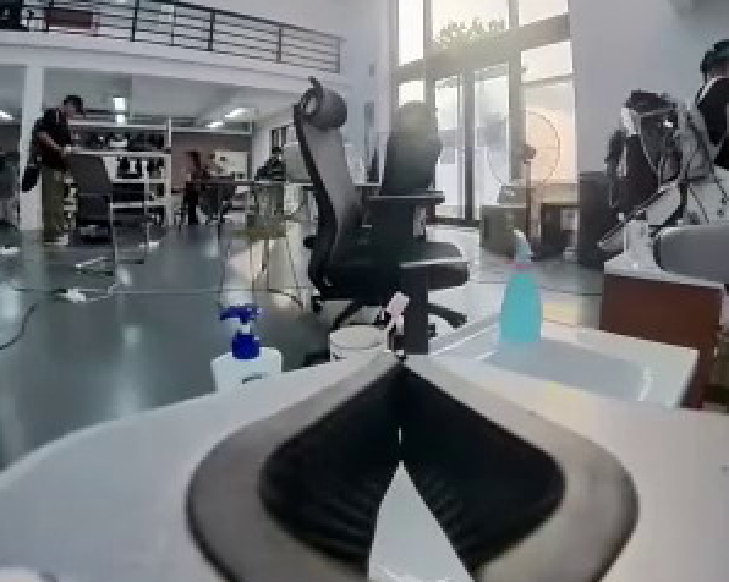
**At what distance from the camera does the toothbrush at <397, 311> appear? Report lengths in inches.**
around 17.9 in

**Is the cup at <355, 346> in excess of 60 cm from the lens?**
no

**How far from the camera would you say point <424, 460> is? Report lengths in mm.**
around 106 mm

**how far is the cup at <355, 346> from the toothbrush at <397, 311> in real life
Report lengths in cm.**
around 7.8 cm

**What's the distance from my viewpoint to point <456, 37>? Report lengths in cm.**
around 436.2 cm

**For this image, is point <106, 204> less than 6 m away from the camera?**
yes

